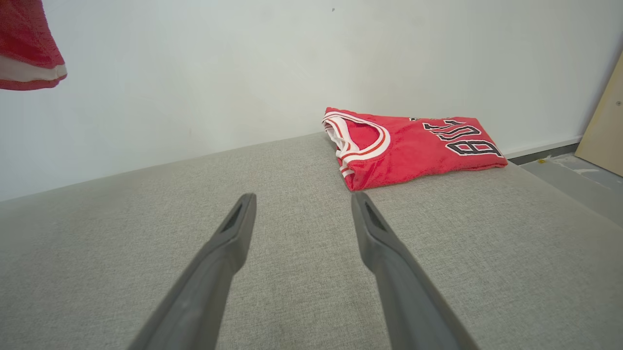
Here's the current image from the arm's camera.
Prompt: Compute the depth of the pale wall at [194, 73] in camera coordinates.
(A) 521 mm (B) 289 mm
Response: (A)

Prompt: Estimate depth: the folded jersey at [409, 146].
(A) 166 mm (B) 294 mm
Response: (B)

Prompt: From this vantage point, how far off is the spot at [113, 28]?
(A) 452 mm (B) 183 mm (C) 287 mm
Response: (A)

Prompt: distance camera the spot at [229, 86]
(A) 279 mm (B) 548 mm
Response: (B)

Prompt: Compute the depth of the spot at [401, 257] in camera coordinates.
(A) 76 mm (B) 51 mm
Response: (A)

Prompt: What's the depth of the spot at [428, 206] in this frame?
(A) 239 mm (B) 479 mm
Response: (A)

